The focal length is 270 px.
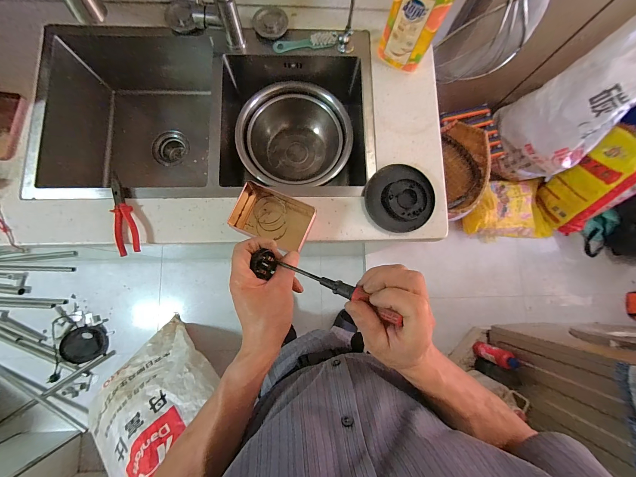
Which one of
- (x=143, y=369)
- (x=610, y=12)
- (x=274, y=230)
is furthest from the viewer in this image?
(x=143, y=369)

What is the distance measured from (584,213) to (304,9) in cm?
143.6

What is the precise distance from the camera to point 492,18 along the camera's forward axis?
0.597 metres

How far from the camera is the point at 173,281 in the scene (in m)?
1.358

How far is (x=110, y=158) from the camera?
789 mm

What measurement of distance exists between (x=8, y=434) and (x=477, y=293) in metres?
2.239

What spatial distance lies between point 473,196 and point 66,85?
1.213 m

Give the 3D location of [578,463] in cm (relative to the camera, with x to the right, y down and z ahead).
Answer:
(25.2, 21.7, 25.9)

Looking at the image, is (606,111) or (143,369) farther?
(143,369)

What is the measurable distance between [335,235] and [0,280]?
67.84 inches

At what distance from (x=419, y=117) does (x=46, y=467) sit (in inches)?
69.45

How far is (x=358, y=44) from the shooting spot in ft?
2.182

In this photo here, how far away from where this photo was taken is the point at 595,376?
759 mm

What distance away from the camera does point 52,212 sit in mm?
569

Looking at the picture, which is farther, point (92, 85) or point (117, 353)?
point (117, 353)

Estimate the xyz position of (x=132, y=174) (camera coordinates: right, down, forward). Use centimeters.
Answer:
(-52.3, -18.2, 75.5)

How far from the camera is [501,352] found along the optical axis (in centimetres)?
107.7

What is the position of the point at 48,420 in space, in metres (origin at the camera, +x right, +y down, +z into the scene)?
(-1.195, 0.807, 1.186)

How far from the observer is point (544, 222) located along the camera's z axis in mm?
1341

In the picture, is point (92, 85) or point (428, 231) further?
point (92, 85)

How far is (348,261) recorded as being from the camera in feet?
4.519

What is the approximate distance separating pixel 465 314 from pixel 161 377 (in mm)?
1379

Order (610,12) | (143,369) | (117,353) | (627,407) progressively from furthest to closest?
(117,353)
(143,369)
(610,12)
(627,407)
